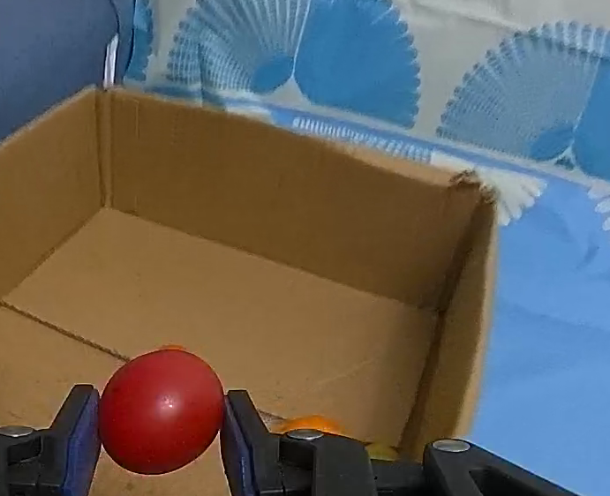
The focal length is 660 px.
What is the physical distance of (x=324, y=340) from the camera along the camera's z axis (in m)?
0.415

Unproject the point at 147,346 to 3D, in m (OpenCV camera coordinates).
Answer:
(-0.094, 0.060, 0.389)

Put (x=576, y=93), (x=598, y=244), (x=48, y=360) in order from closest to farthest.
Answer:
1. (x=48, y=360)
2. (x=598, y=244)
3. (x=576, y=93)

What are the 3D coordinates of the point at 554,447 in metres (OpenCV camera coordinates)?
(0.168, 0.127, 0.398)

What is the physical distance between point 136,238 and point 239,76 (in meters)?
0.282

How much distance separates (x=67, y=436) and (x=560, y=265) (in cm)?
52.0

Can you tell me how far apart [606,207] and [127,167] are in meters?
0.450

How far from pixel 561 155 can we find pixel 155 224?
430 millimetres

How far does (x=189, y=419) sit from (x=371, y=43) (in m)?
0.580

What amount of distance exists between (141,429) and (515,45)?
60.6 cm

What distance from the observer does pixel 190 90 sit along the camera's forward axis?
69.1 cm

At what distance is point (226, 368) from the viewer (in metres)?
0.386

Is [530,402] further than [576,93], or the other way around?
[576,93]

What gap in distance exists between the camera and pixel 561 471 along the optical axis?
38.2cm

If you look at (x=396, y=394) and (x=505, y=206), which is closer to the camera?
(x=396, y=394)

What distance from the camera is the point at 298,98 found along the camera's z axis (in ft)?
2.258

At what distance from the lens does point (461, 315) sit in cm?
36.1

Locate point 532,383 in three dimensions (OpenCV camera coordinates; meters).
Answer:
(0.164, 0.093, 0.443)

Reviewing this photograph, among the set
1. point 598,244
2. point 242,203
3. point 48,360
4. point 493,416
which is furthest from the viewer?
point 598,244

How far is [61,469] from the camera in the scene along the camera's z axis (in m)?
0.093

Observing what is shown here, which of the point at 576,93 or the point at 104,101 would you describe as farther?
the point at 576,93

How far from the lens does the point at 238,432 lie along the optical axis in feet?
0.377

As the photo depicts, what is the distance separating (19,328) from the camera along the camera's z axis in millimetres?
382
